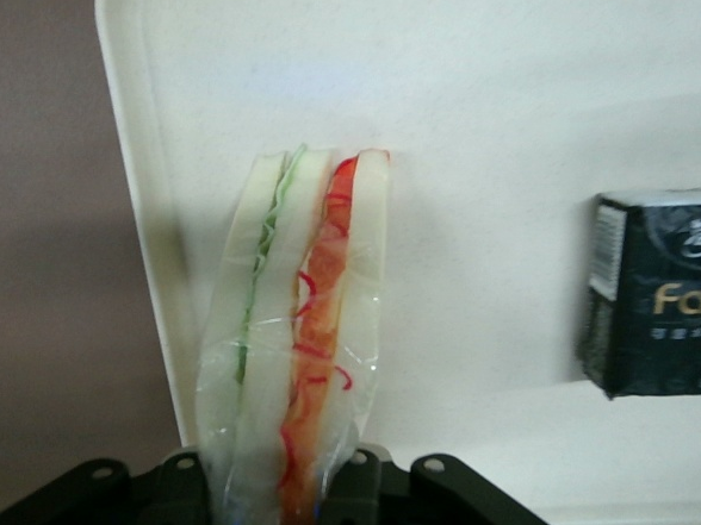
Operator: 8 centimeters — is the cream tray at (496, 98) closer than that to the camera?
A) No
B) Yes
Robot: A) No
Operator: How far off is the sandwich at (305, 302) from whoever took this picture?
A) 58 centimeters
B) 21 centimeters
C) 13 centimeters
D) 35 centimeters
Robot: C) 13 centimeters
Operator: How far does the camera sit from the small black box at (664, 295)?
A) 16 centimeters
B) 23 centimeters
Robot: A) 16 centimeters
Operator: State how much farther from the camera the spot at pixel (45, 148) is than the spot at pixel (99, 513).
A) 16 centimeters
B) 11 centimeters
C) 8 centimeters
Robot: C) 8 centimeters
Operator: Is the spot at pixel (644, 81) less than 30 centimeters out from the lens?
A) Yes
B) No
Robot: A) Yes
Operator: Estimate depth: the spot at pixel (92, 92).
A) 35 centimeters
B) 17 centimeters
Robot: B) 17 centimeters
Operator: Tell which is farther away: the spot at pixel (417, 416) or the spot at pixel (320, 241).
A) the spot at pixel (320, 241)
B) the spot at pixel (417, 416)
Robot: B) the spot at pixel (417, 416)
